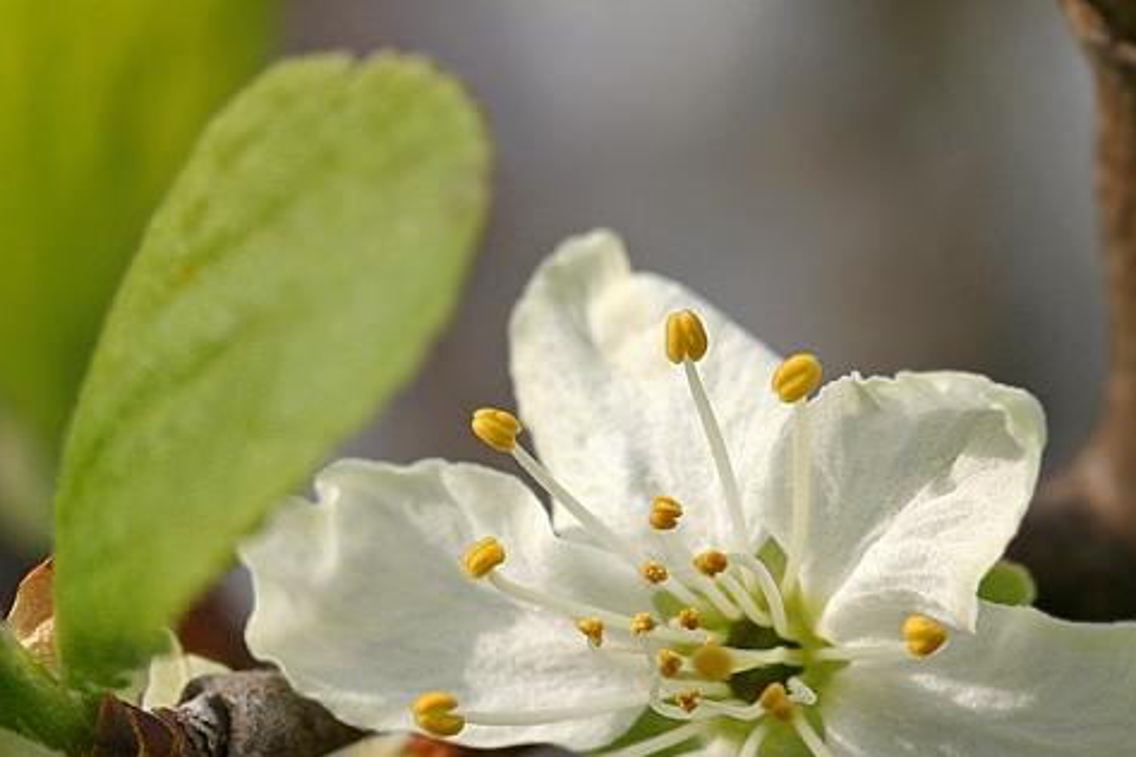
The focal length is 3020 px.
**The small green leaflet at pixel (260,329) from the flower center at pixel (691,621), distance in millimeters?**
19 mm.

